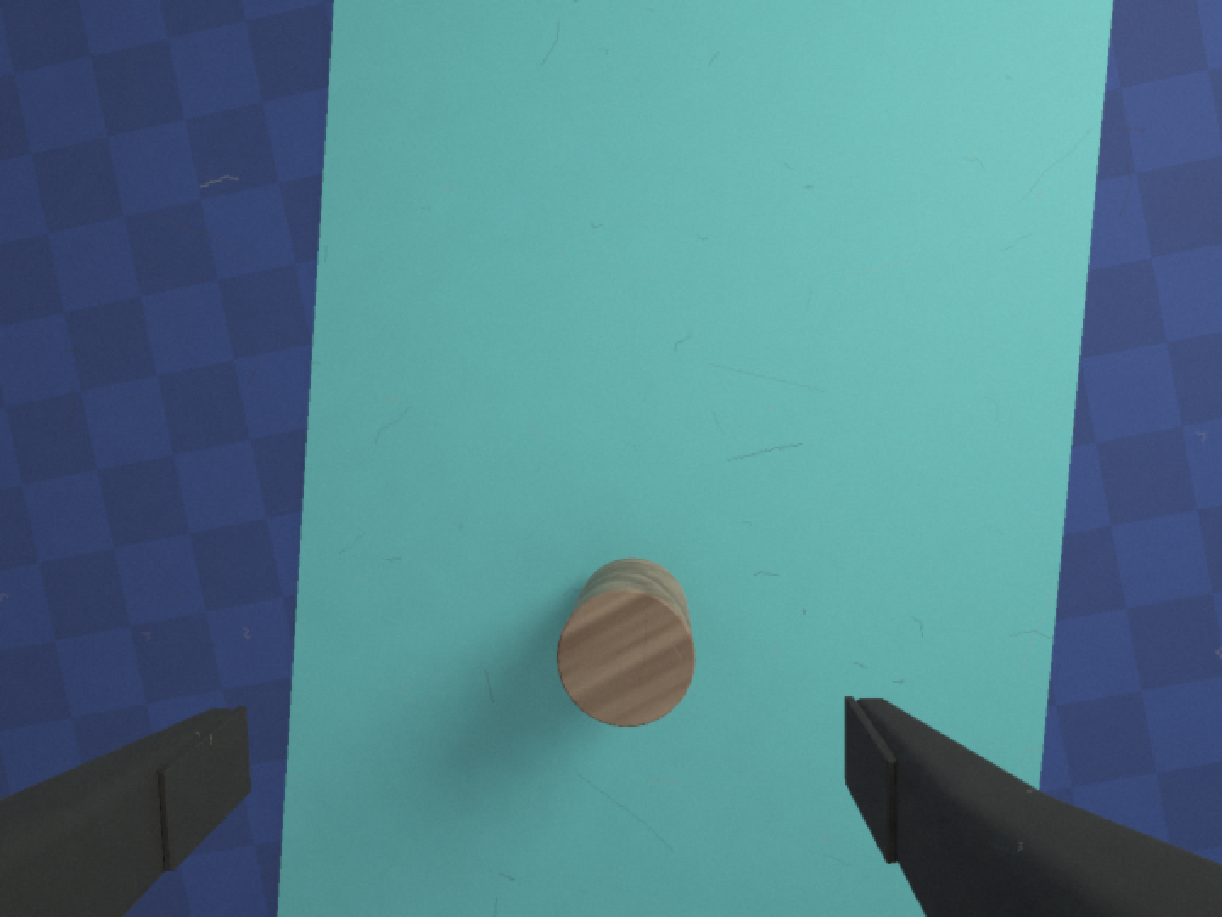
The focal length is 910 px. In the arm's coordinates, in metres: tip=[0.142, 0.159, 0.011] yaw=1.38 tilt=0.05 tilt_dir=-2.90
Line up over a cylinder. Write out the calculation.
Cylinder: pixel (628, 644)
Spot straight below the gripper: (591, 614)
Error right in the image ≈ 0.010 m
Error up in the image ≈ -0.007 m
Image right, in the arm's axes = (cos(yaw), sin(yaw)) = (cos(1.38), sin(1.38)) = (0.190, 0.982)
Image up, in the arm's axes = (-sin(yaw), cos(yaw)) = (-0.982, 0.190)
Move = error right * image right + error up * image up = 0.010 * (0.190, 0.982) + (-0.007) * (-0.982, 0.190) = (0.009, 0.008) m
New position = tip + move = (0.142, 0.159) + (0.009, 0.008) = (0.151, 0.167) m
Length of the move = sqrt(0.009^2 + 0.008^2) = 0.012 m
Already lined up (within 0.02 m)? 0.012 < 0.02, so yes
